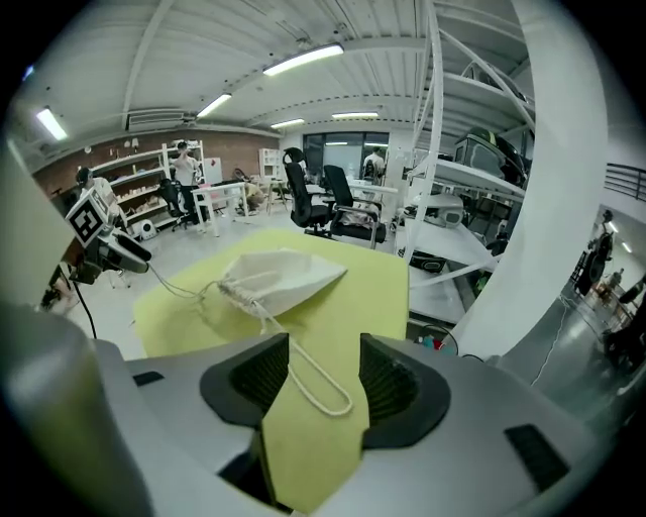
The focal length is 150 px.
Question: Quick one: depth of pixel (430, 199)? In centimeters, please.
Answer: 99.0 centimeters

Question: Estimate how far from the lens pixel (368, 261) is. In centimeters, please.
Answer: 47.3 centimeters

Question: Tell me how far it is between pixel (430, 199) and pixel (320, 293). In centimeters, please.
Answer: 116.9 centimeters

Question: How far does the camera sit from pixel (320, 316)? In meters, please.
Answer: 0.295 meters

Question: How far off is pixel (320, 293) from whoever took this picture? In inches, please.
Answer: 13.9 inches

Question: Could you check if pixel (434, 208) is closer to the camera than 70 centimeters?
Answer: no

